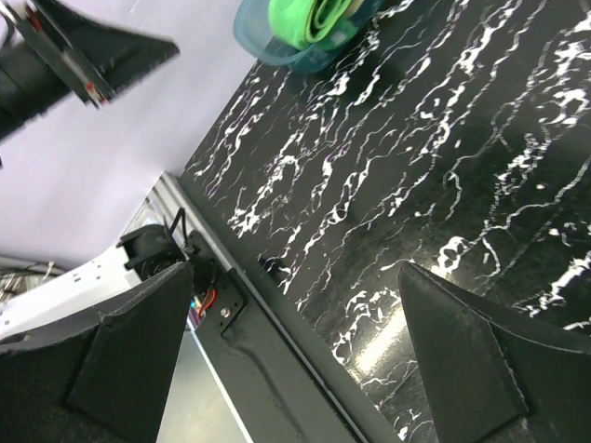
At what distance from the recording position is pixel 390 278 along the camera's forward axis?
1.407 ft

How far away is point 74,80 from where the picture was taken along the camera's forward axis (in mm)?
316

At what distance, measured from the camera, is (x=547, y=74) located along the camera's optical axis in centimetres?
39.1

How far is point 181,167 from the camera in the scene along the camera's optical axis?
2.671ft

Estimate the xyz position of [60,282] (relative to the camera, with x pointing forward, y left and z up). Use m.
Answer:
(0.466, 0.302, -0.078)

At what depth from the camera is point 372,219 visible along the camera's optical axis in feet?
1.530

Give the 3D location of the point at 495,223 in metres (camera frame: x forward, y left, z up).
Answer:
(0.378, -0.210, -0.002)

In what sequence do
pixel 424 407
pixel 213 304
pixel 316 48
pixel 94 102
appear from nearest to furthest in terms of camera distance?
1. pixel 94 102
2. pixel 424 407
3. pixel 316 48
4. pixel 213 304

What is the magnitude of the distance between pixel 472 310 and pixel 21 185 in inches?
31.27

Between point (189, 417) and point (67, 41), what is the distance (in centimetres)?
51.2

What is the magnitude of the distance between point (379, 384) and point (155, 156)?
2.052ft

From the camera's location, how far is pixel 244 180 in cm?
63.7

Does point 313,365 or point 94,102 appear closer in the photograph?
point 94,102

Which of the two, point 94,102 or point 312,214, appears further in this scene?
point 312,214

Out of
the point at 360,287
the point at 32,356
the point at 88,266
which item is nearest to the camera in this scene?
the point at 32,356

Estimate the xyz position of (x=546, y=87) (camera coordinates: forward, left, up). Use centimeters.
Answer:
(38.8, -27.1, 14.4)

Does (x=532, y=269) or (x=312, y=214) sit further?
(x=312, y=214)

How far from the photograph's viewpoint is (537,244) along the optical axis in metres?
0.350

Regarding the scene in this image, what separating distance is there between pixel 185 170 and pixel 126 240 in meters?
0.282

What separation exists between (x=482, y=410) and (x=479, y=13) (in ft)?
1.728

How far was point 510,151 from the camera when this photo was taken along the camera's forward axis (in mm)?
391

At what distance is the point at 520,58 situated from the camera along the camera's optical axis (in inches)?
16.30

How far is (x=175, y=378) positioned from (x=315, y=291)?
0.971ft
